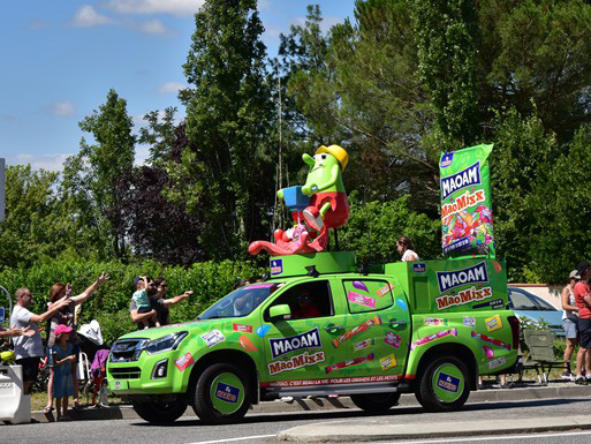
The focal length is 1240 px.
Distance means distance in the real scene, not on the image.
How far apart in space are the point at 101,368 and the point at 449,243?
544 centimetres

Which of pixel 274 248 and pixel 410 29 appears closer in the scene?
pixel 274 248

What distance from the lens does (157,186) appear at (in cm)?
5581

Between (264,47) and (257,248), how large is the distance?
1227 inches

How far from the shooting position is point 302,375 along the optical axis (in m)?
15.5

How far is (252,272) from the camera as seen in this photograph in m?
36.5

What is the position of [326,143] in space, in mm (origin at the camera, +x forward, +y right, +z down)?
(52640, 1314, -3312)

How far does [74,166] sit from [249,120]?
2527 centimetres

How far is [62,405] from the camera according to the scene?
1683 centimetres

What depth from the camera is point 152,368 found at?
48.6 feet

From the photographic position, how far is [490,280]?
55.7 feet

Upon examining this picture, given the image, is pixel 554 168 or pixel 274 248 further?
pixel 554 168

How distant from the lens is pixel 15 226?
70.3 metres

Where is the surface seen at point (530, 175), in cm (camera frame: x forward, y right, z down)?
(4653, 877, -172)

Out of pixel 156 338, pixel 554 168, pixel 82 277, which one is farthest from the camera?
pixel 554 168

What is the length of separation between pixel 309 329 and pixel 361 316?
2.44ft

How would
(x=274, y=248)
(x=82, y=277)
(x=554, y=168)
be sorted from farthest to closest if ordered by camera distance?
(x=554, y=168), (x=82, y=277), (x=274, y=248)

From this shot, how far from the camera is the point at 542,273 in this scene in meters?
41.6

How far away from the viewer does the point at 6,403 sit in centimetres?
1645

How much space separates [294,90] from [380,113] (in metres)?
5.19

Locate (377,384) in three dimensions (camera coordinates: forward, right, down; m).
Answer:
(15.93, 1.05, 2.08)

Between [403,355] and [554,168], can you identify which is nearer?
[403,355]

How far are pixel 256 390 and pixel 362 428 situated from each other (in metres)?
2.39
